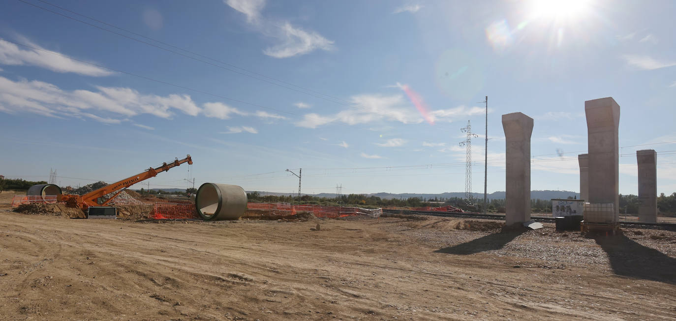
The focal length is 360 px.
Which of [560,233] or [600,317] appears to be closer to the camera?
[600,317]

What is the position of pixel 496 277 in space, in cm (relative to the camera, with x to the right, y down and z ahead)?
(380, 282, 867)

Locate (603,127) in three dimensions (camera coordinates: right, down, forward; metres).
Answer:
(16.36, -2.03, 22.27)

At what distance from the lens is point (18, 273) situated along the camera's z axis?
7.10 metres

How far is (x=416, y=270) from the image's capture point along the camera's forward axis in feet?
30.9

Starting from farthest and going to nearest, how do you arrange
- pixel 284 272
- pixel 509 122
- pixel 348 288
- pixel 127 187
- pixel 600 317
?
pixel 127 187 > pixel 509 122 > pixel 284 272 > pixel 348 288 > pixel 600 317

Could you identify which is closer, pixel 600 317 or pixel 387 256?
pixel 600 317

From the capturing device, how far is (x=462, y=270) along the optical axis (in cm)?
965

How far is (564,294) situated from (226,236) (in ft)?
44.3

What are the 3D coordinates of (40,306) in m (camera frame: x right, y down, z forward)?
(-4.43, 2.17, 5.39)

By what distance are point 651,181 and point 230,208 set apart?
118 feet

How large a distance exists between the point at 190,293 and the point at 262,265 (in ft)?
9.16

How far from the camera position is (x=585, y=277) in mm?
8969

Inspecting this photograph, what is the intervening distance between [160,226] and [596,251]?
19.8 metres

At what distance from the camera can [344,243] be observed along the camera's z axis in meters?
15.2

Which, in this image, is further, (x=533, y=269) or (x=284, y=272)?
(x=533, y=269)

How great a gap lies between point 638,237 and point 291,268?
659 inches

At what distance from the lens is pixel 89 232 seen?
47.7ft

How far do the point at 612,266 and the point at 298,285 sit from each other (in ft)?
30.3

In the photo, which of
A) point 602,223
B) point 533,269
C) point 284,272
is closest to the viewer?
point 284,272

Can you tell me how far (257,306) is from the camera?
5902mm

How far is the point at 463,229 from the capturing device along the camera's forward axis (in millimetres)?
22391

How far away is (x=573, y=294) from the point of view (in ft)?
23.7
